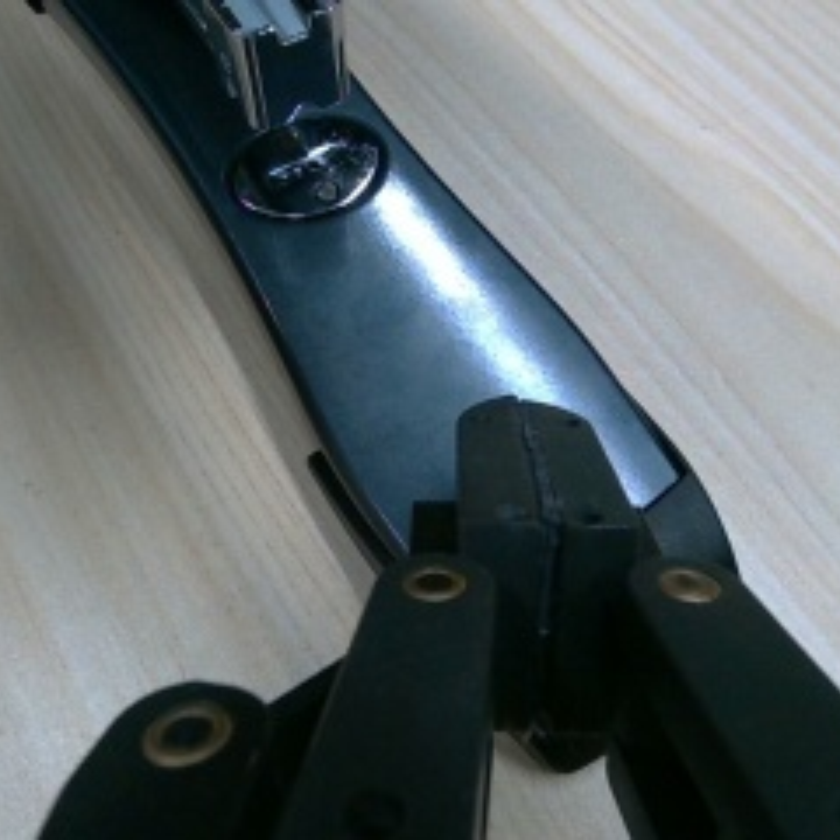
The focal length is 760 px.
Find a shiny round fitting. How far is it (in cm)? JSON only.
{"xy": [306, 173], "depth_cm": 13.6}
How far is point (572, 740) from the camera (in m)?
0.087
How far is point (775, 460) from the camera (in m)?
0.136
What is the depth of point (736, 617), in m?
0.067
